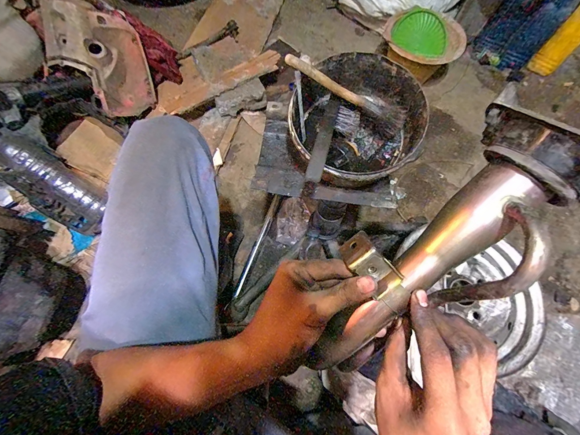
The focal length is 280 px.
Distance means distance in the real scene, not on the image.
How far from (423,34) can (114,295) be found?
46.76 inches

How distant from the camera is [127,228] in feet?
1.171

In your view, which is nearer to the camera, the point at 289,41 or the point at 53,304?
the point at 53,304

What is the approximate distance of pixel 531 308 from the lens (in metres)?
0.676

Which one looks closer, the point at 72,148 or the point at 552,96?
the point at 72,148

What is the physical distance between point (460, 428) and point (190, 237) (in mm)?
350

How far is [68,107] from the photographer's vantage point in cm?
79.8

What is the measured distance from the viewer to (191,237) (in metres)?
0.401

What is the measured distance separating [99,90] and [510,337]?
4.197 feet

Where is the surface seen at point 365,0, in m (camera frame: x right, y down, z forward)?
(0.270, -0.783, 1.015)

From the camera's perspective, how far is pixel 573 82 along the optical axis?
107.3cm

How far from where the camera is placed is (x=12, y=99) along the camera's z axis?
0.716 m

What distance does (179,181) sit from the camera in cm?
37.9

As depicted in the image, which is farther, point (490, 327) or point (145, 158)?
point (490, 327)

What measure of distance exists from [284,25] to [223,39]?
265 mm

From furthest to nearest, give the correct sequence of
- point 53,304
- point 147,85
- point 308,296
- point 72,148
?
point 147,85, point 72,148, point 53,304, point 308,296

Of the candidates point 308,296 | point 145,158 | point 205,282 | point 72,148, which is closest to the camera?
point 308,296

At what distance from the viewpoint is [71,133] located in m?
0.811

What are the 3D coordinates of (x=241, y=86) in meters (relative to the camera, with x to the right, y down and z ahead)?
(-0.155, -0.417, 0.893)

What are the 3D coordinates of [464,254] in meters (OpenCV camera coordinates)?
(0.139, 0.030, 0.226)

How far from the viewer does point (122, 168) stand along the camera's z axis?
368 mm

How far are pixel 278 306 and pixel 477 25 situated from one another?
1.305 metres

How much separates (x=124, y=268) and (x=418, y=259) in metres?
0.346
